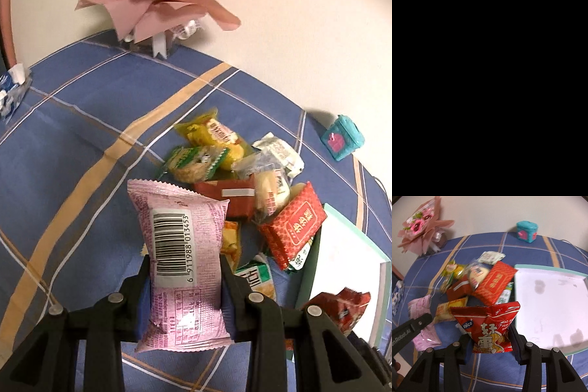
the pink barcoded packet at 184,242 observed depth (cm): 10
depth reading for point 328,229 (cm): 28
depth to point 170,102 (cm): 31
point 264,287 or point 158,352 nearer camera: point 158,352
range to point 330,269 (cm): 25
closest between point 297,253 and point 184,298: point 184,298
